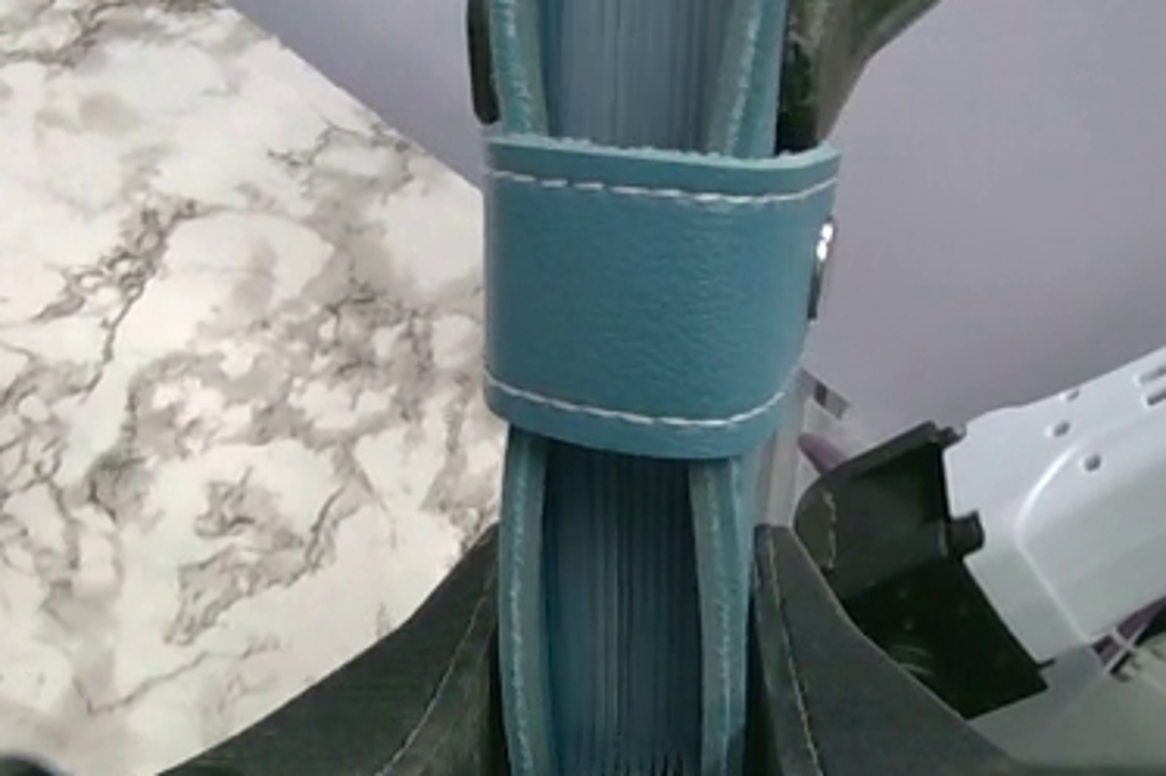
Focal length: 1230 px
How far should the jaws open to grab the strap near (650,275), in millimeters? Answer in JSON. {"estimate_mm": 26}
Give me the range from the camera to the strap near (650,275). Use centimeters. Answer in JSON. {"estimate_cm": 9.3}
